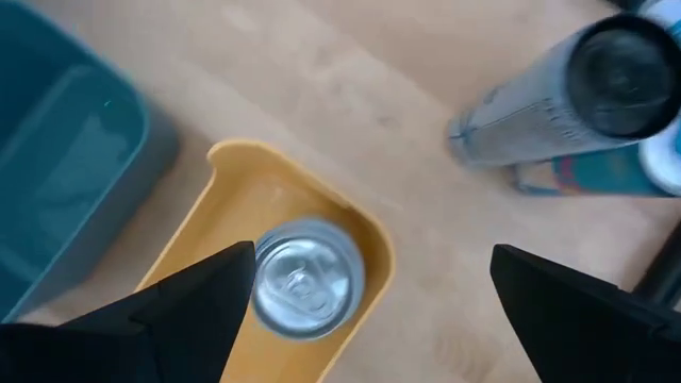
Should the silver-and-blue soda can at <592, 100> be moved right in order to line up with the stationary gripper?
A. Yes
B. No
B

Measured from the silver-and-blue soda can at <592, 100>, is the silver can at <309, 286> up or down in the camera frame?
A. up
B. down
B

If the silver-and-blue soda can at <592, 100> stays put, which way does the silver can at <309, 286> go to reach it, right or left?
A. right
B. left
A

On which side of the orange tray at <261, 193> does the gripper appear in the picture, right or left?
A. left
B. right
B

The silver-and-blue soda can at <592, 100> is fixed in place. Closer to the camera or farther from it: which way does the orange tray at <261, 193> have to go to reach it?
A. farther
B. closer
B

Against the orange tray at <261, 193>, is the silver can at <309, 286> farther from or nearer to the camera? Pick farther or closer.
A. closer
B. farther
A

